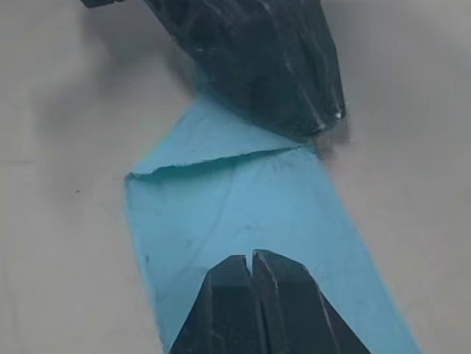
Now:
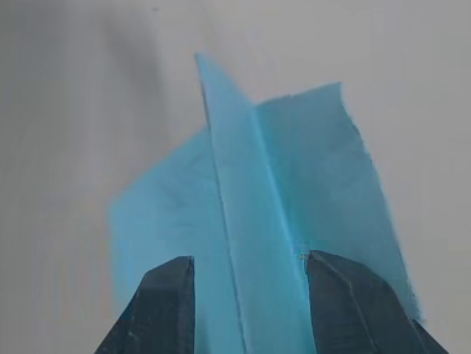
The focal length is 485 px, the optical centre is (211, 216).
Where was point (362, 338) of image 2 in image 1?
on the gripper
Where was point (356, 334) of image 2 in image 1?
on the gripper
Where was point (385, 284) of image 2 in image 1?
on the gripper
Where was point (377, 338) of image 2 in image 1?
on the gripper
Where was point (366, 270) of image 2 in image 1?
on the gripper
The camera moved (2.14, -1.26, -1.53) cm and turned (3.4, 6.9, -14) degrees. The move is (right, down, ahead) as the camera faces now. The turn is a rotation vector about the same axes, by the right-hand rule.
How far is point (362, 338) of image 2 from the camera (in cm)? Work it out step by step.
Same point in image 1: it moves with the camera, so can't triangulate
Depth by eye ≈ 6.9 cm
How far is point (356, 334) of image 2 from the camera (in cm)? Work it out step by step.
Same point in image 1: it moves with the camera, so can't triangulate
Depth by eye ≈ 7.2 cm
